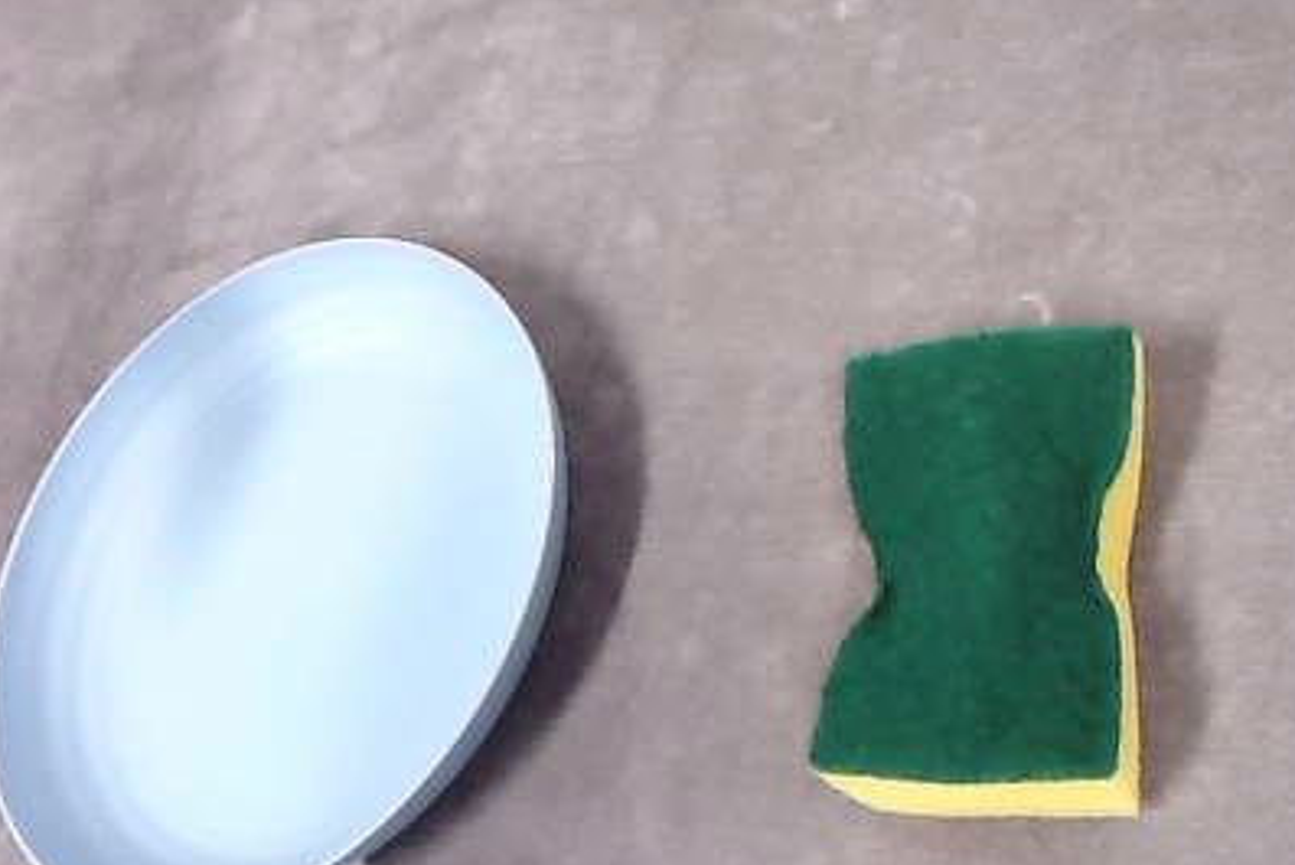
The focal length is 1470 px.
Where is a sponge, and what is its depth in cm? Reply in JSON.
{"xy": [983, 569], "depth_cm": 30.1}
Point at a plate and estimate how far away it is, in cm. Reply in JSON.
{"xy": [269, 576], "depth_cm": 42.6}
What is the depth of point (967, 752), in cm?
29.1
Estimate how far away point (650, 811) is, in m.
0.356
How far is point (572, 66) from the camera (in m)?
0.450
